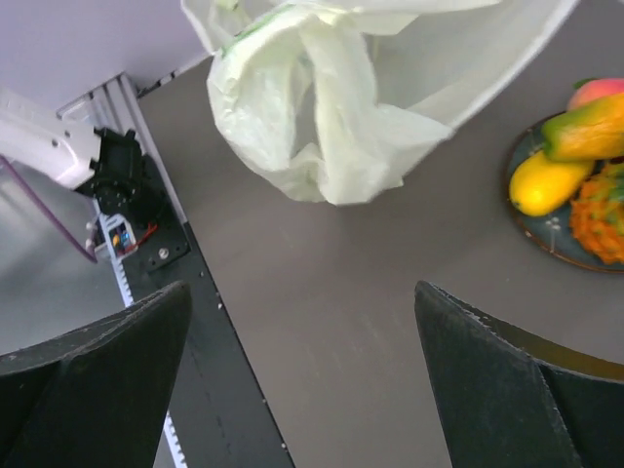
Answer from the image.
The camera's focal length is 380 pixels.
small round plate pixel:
(551, 232)
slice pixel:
not visible
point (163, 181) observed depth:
598 mm
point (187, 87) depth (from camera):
664 mm
